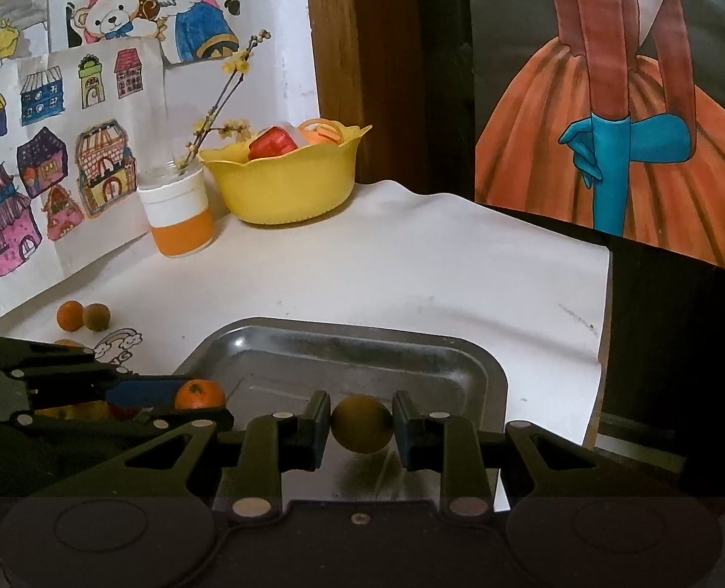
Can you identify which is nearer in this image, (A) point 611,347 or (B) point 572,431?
(B) point 572,431

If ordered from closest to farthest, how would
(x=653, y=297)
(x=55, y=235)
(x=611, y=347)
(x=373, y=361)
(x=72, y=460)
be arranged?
(x=72, y=460), (x=373, y=361), (x=55, y=235), (x=653, y=297), (x=611, y=347)

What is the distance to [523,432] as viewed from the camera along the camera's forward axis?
0.265ft

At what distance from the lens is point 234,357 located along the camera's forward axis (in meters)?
0.248

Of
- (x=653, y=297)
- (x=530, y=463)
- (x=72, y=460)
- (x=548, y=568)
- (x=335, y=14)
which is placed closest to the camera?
(x=548, y=568)

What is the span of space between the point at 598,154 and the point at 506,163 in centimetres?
17.7

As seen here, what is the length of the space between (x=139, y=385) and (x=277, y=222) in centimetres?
29.3

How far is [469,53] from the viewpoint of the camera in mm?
541

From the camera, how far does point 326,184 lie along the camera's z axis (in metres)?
0.404

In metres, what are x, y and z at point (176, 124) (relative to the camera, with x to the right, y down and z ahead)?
(-0.238, -0.221, 0.400)

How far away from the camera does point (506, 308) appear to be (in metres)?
0.277

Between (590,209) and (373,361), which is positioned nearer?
(373,361)

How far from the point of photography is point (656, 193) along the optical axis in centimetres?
48.4

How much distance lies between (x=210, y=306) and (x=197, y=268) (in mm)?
89

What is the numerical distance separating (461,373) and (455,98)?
0.582 meters

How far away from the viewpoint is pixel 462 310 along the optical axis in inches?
11.00

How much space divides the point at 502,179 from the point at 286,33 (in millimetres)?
463

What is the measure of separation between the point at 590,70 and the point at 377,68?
1.174ft

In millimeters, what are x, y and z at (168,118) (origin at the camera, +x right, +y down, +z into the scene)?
(-245, -227, 388)

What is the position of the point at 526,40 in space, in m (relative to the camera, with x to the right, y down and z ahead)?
(0.276, -0.435, 0.476)

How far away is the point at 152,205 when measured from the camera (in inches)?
14.18

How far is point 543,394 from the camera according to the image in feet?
0.639
